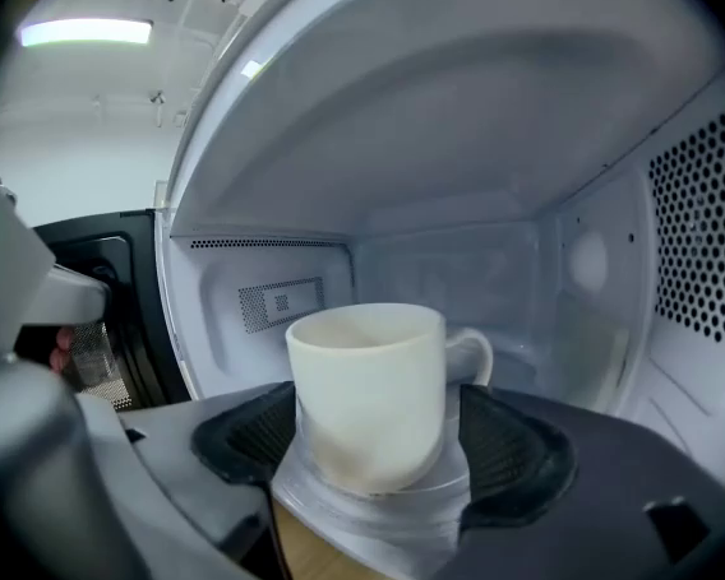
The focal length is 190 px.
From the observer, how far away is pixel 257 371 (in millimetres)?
210

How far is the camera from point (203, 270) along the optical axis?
0.151 m

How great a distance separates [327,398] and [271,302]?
0.652 ft

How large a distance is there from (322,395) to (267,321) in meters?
0.194

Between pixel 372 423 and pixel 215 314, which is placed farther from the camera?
pixel 215 314

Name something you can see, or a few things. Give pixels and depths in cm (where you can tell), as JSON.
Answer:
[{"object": "upright cup", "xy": [368, 384], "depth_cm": 5.8}, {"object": "open microwave", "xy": [478, 147]}]

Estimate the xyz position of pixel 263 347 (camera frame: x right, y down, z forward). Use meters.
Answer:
(-0.123, 0.071, 0.222)

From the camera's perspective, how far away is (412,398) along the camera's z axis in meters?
0.060

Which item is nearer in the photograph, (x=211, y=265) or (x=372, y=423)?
(x=372, y=423)

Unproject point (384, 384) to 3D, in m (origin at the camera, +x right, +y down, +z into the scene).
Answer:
(0.007, 0.030, 0.058)

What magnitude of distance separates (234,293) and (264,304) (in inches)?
1.68

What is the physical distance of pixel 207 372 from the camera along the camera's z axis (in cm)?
15.1

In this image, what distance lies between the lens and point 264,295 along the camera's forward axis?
0.224 metres

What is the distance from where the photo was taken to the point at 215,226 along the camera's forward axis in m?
0.148

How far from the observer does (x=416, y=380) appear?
61 mm

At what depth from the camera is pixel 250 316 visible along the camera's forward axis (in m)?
0.209

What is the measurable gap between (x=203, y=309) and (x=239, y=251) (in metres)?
0.069
